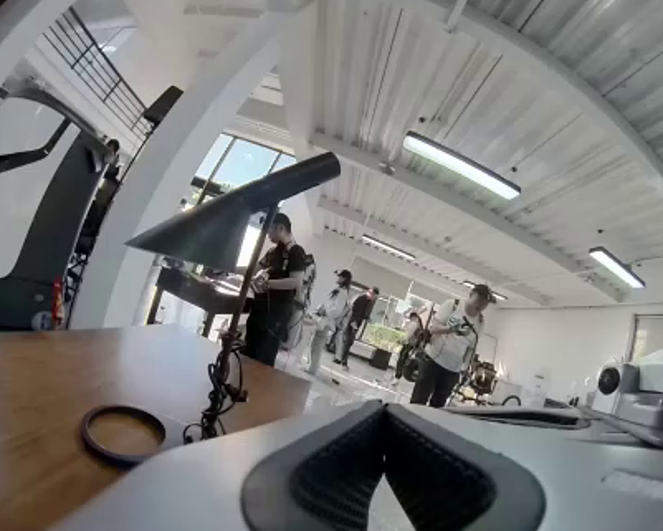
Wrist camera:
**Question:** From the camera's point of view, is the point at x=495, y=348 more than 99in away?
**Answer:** yes

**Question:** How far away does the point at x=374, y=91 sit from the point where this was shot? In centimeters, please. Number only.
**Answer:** 208.6

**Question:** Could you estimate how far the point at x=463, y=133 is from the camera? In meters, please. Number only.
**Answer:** 2.036

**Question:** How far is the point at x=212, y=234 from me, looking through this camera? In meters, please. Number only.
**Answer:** 0.325

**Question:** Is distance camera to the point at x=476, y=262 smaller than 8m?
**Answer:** yes

